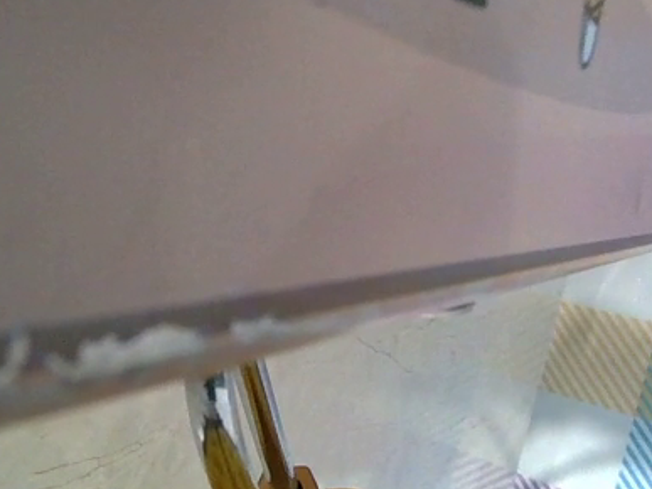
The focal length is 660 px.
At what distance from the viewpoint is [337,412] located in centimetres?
25.2

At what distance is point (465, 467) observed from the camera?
43.3 cm

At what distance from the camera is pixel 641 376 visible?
60.6 cm

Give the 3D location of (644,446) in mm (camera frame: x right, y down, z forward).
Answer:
(287, 182, 600)

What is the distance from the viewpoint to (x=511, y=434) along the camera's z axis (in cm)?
52.7

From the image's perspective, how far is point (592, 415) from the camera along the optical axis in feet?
2.044

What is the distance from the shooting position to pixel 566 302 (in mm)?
640

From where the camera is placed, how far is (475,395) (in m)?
0.413

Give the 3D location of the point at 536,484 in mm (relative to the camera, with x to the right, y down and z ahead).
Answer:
(205, 235, 644)

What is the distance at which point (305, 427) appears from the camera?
9.14 inches

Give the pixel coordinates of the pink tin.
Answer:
(267, 93)

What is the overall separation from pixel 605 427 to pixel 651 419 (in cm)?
3.9
